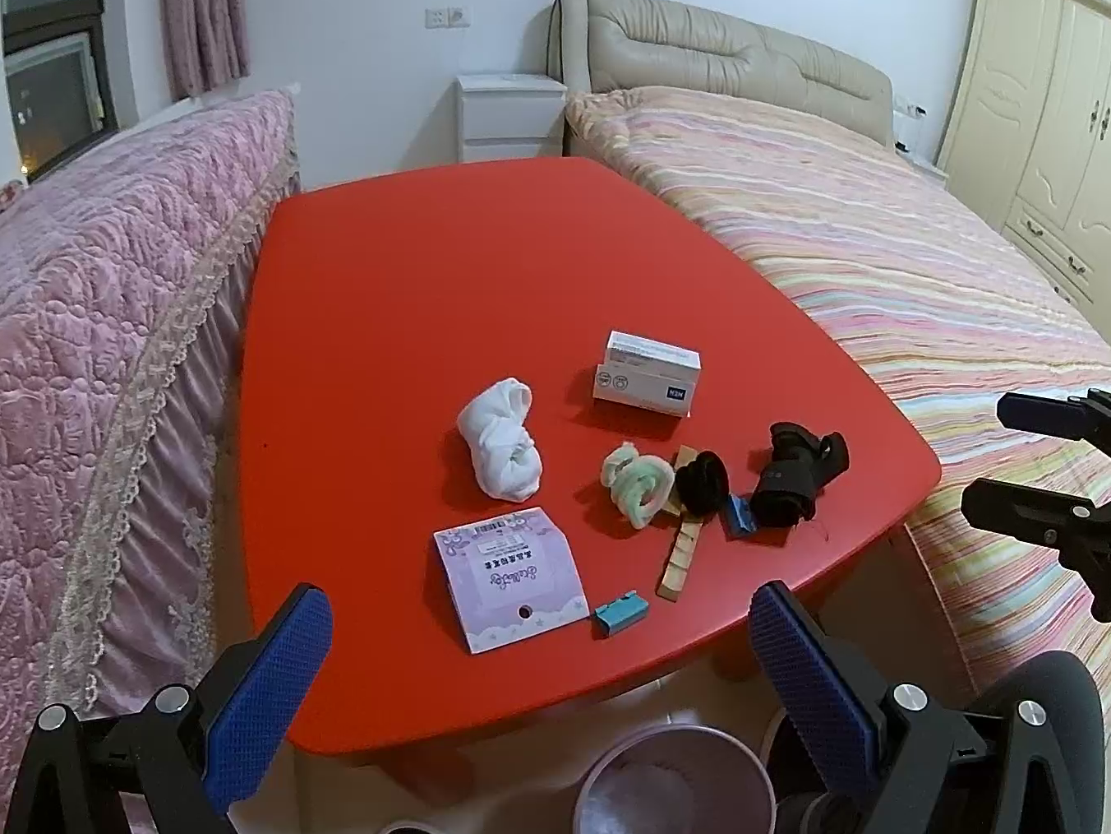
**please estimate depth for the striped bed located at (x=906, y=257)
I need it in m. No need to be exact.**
0.80m

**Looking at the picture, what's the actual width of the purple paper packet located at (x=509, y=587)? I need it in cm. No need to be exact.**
6cm

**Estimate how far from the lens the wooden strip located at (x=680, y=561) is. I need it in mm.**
269mm

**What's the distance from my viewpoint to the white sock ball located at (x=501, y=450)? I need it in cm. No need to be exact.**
28cm

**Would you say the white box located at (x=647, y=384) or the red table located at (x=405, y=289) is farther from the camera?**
The red table

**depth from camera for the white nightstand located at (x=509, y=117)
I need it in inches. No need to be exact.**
56in

